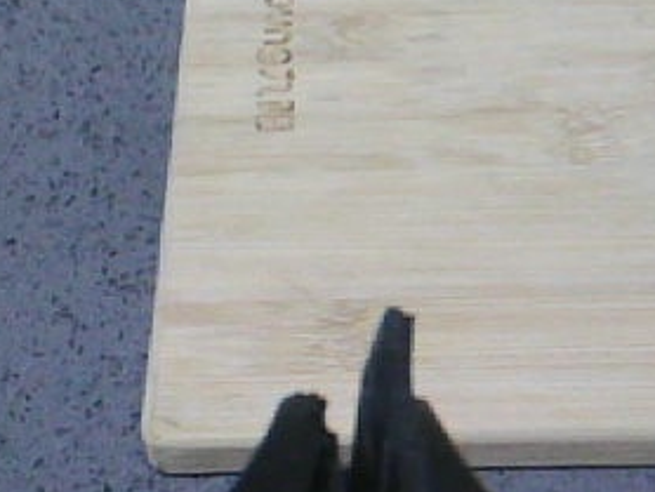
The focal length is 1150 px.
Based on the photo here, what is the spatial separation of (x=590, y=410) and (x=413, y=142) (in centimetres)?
8.3

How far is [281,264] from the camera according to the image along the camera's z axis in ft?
0.884

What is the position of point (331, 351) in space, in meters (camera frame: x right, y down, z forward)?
(0.001, 0.023, 0.255)

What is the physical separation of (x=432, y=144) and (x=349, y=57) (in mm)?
37

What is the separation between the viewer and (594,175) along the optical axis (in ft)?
0.922

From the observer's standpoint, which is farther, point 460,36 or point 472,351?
point 460,36

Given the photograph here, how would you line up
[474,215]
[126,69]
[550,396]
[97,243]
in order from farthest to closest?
[126,69] → [97,243] → [474,215] → [550,396]

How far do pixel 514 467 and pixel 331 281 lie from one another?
0.192 feet

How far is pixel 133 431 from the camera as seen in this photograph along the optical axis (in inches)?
10.44

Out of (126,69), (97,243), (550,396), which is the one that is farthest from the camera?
(126,69)

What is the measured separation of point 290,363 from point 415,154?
0.066m

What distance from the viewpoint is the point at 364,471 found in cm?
12.1

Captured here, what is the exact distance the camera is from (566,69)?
0.989ft

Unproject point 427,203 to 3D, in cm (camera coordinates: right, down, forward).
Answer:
(2.4, -1.0, 27.8)

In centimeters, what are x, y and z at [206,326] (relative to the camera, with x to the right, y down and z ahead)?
(-2.7, 1.8, 26.0)

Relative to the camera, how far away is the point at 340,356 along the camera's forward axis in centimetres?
25.5

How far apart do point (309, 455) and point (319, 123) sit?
193 mm

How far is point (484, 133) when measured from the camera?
29.0 centimetres

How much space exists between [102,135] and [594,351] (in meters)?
0.146

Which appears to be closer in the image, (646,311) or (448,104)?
(646,311)

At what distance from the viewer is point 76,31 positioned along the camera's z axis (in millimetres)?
340

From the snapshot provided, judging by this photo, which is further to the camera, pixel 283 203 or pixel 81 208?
pixel 81 208

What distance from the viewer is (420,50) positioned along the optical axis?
307 mm
